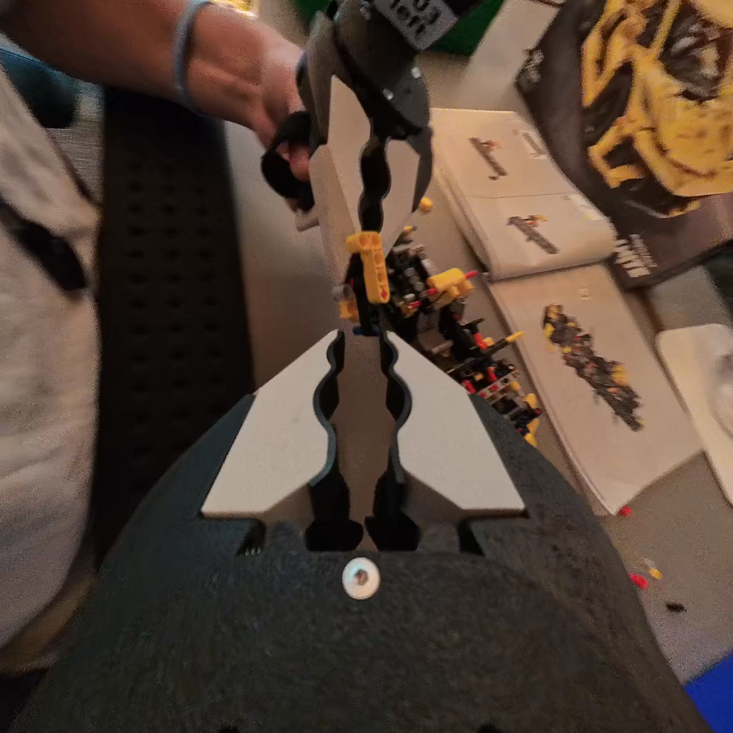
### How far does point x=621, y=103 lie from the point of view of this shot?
I'd estimate 0.372 m.

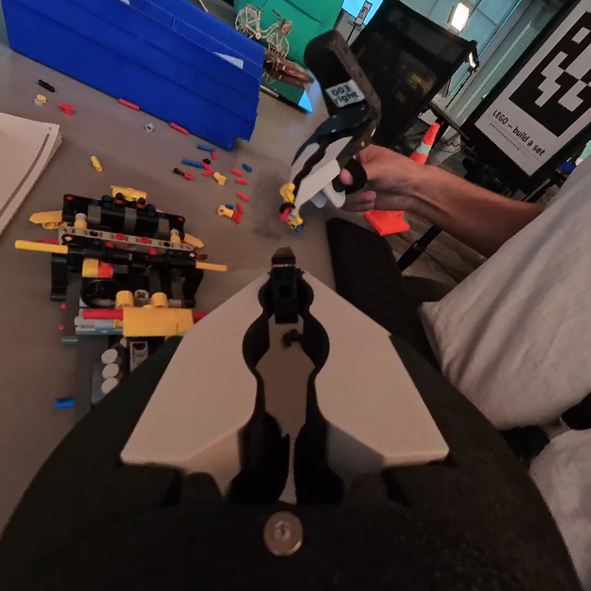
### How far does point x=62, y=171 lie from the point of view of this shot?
I'd estimate 0.289 m.

